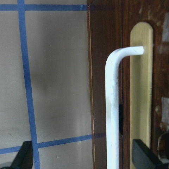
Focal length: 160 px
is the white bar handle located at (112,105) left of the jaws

No.

